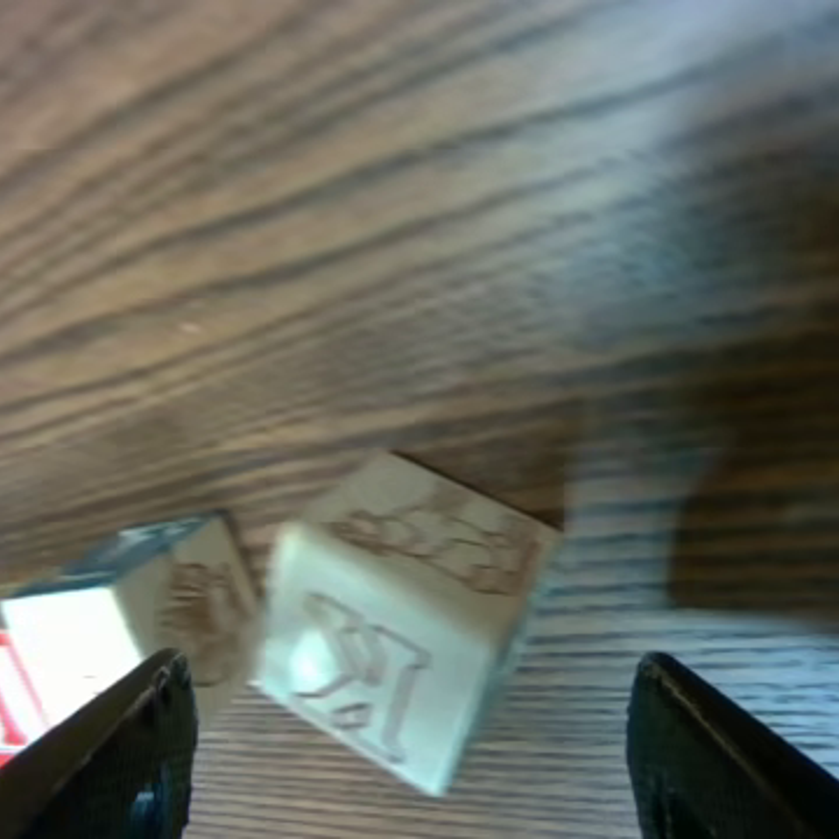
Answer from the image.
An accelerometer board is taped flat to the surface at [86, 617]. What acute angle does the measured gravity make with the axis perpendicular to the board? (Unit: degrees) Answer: 3 degrees
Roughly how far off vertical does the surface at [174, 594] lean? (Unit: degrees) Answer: 2 degrees
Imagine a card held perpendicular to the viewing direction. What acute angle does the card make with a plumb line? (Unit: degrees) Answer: 58 degrees
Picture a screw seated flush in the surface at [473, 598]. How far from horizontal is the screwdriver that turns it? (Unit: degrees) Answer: 3 degrees
